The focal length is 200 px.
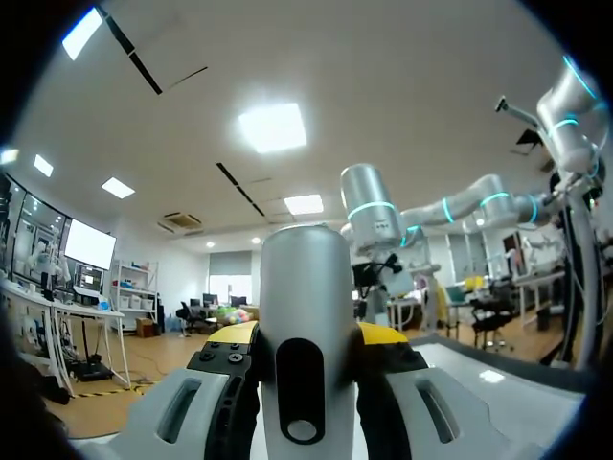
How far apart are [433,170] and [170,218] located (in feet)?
16.595

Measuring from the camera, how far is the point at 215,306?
17.701 feet

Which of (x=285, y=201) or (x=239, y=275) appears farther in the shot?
(x=239, y=275)

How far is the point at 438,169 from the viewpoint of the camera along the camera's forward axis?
2.610 m

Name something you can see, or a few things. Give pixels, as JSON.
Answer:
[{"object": "probe", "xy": [306, 326]}]

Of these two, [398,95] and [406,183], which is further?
[406,183]

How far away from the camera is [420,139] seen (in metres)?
2.067

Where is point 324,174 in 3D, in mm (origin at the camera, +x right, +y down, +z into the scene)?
(185, -891, 2823)

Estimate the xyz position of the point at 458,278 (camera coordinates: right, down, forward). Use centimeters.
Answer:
(426.1, 120.3, 468.2)

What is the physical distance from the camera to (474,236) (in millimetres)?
3941

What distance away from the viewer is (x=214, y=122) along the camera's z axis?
169.4cm

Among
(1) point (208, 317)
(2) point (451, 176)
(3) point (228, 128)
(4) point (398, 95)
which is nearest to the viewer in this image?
(4) point (398, 95)

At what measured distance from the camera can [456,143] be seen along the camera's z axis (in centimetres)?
200.3

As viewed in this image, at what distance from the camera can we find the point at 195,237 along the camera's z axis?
4.572 m

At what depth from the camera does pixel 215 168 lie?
2411mm

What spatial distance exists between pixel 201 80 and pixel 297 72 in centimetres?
85.4

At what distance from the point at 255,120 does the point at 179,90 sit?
0.857 meters

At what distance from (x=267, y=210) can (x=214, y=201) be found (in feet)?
3.395
